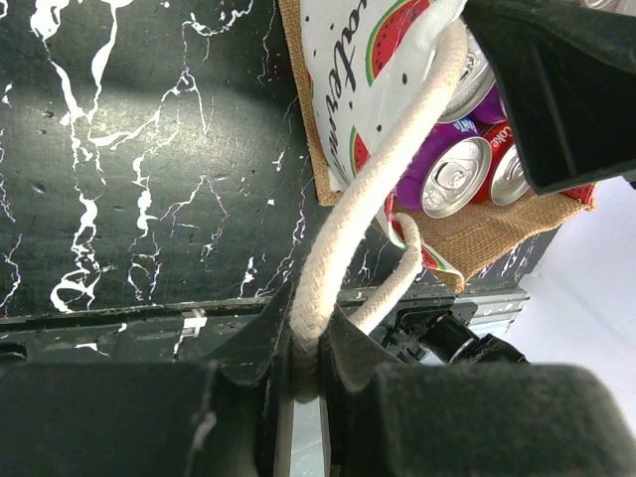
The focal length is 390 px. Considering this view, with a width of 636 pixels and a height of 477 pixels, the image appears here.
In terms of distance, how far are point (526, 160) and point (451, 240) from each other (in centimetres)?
11.3

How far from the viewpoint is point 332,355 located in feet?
0.259

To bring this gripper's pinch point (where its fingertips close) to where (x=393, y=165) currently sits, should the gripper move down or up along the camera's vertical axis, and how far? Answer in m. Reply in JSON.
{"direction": "up", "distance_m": 0.039}

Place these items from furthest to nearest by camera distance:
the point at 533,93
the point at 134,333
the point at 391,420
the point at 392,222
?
the point at 134,333 > the point at 392,222 > the point at 533,93 > the point at 391,420

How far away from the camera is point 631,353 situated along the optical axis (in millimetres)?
631

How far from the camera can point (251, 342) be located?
3.41 inches

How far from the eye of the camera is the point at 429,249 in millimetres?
230

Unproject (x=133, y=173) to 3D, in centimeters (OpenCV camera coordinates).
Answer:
(-11.2, -4.3, 24.5)

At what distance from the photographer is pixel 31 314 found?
25.7 centimetres

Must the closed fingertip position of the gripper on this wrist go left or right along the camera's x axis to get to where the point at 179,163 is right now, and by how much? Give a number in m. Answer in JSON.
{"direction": "left", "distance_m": 0.085}

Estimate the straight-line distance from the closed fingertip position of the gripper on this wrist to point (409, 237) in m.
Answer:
0.075

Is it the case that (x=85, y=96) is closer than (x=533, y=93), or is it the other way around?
(x=533, y=93)

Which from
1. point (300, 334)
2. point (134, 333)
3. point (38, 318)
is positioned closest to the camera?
point (300, 334)

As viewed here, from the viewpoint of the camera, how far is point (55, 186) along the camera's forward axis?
0.738 feet

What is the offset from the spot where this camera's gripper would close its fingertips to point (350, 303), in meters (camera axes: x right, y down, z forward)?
(0.048, 0.053, 0.303)

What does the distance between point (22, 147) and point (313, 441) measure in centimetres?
52.7

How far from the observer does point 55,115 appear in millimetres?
207

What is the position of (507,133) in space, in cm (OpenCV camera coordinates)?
(12.4, -6.8, 24.3)

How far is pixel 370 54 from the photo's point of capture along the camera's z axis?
16.1 cm

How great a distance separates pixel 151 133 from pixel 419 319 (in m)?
0.443

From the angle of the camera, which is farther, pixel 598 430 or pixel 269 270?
pixel 269 270

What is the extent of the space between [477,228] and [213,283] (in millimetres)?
209

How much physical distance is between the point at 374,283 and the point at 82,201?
31.4 cm

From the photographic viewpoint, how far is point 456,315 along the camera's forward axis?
616mm

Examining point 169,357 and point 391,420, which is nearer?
point 391,420

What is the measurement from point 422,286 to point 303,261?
0.733 ft

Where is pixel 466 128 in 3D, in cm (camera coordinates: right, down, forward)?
(8.9, -6.4, 22.2)
